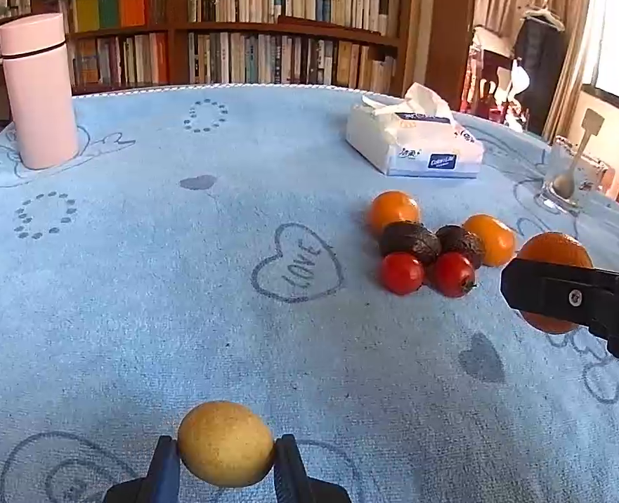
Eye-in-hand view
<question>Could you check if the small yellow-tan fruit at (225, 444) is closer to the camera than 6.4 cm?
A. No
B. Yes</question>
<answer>A.</answer>
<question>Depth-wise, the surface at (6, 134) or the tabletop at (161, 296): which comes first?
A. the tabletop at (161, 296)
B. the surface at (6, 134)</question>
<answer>A.</answer>
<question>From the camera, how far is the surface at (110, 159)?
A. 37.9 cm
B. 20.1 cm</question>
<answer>A.</answer>
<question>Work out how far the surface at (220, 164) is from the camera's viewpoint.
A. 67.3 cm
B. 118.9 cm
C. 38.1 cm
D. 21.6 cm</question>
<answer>C.</answer>
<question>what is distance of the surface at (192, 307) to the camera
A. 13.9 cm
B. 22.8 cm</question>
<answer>B.</answer>
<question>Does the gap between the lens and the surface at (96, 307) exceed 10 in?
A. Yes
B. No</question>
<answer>B.</answer>
